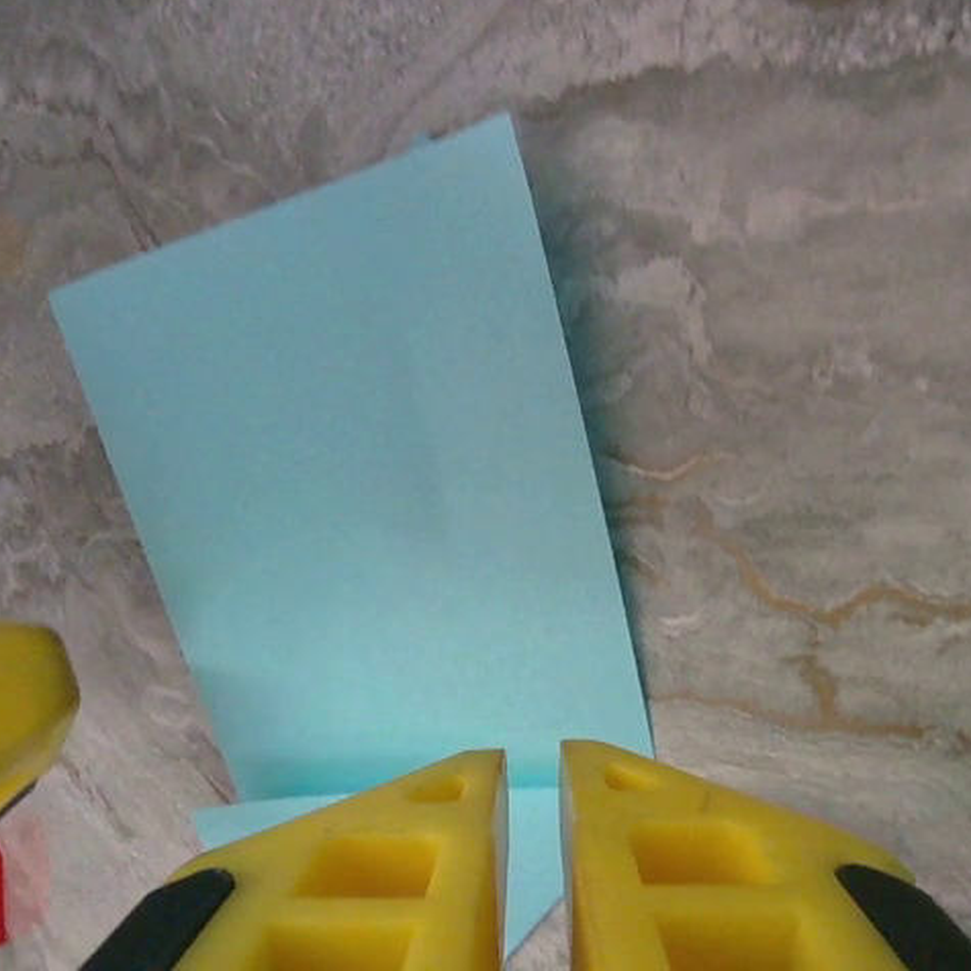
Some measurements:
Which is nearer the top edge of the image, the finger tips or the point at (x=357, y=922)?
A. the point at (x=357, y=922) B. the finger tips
B
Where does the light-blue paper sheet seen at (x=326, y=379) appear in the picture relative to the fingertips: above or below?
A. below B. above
B
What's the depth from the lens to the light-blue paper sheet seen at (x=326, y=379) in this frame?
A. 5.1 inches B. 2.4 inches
A
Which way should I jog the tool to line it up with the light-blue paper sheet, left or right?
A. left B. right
A
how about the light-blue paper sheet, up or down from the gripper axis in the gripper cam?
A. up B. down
A
